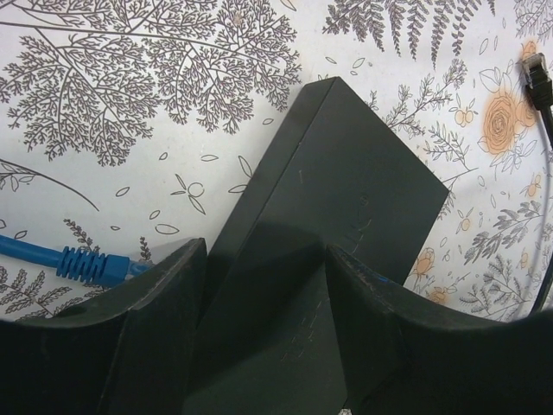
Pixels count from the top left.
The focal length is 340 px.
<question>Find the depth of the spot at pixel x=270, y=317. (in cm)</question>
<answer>The spot at pixel x=270, y=317 sits 14.5 cm from the camera.</answer>
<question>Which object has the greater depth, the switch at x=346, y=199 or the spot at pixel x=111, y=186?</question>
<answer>As for the switch at x=346, y=199 and the spot at pixel x=111, y=186, the farther away is the switch at x=346, y=199.</answer>
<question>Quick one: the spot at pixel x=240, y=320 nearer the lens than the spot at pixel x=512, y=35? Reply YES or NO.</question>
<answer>YES</answer>
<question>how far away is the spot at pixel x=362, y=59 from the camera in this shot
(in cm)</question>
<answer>From where the picture was taken, the spot at pixel x=362, y=59 is about 17.7 cm away.</answer>
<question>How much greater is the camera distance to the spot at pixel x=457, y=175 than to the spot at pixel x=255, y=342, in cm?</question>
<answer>Subtracting the depth of the spot at pixel x=255, y=342 from that of the spot at pixel x=457, y=175 gives 8.6 cm.</answer>
